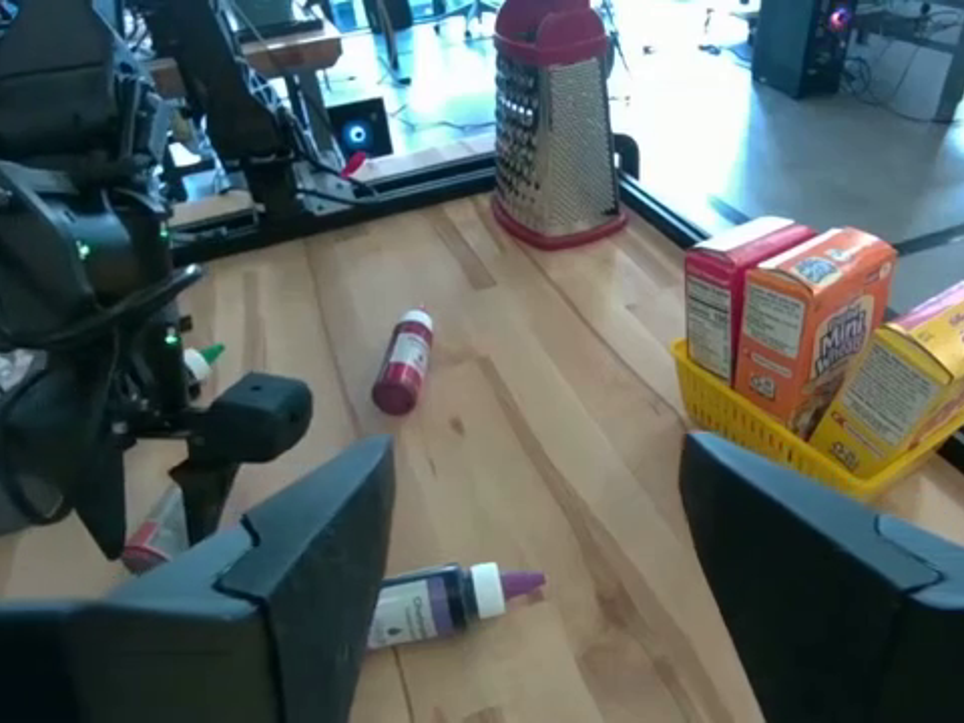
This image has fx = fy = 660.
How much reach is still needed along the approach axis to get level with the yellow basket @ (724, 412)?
28.3 cm.
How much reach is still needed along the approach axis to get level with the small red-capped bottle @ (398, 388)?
34.4 cm.
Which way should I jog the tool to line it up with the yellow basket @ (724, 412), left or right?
From what I can see, right.
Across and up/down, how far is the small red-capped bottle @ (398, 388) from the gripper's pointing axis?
Move the gripper 7.8 cm to the left and 13.6 cm down.
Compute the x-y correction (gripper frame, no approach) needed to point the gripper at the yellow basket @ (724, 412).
To line the gripper up with the yellow basket @ (724, 412) in its own frame, it should move 13.8 cm to the right and 12.6 cm down.
